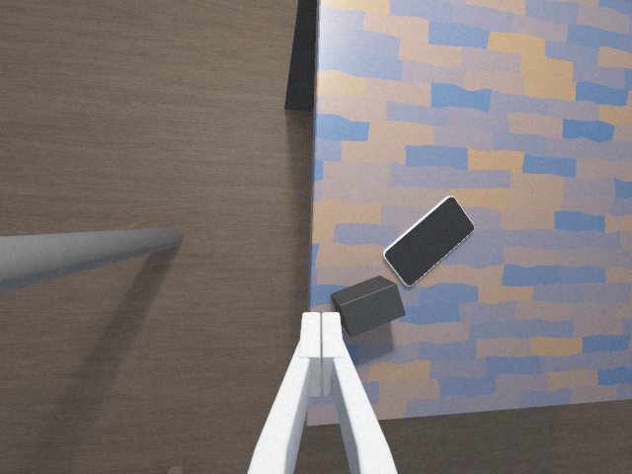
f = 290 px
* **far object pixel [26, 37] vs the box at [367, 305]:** pixel [26, 37]
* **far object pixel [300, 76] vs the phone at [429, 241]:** pixel [300, 76]
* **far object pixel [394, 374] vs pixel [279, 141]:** pixel [279, 141]
